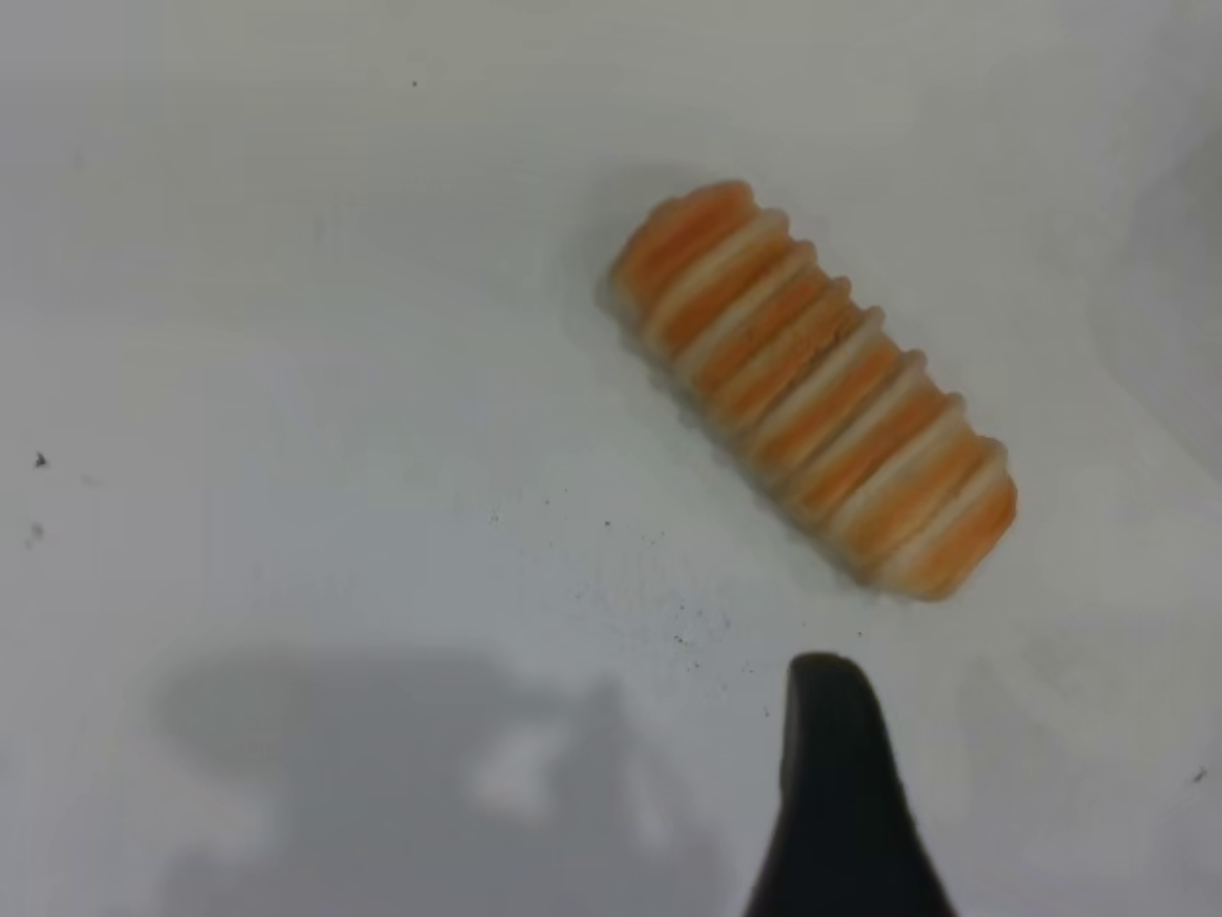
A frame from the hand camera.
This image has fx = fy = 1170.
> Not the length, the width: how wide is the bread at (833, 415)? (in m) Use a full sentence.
In reality, the bread at (833, 415) is 0.053 meters wide.
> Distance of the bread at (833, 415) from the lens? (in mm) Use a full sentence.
The estimated depth of the bread at (833, 415) from the camera is 314 millimeters.
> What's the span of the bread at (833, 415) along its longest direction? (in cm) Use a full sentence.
The longest side of the bread at (833, 415) is approximately 13.1 centimeters.
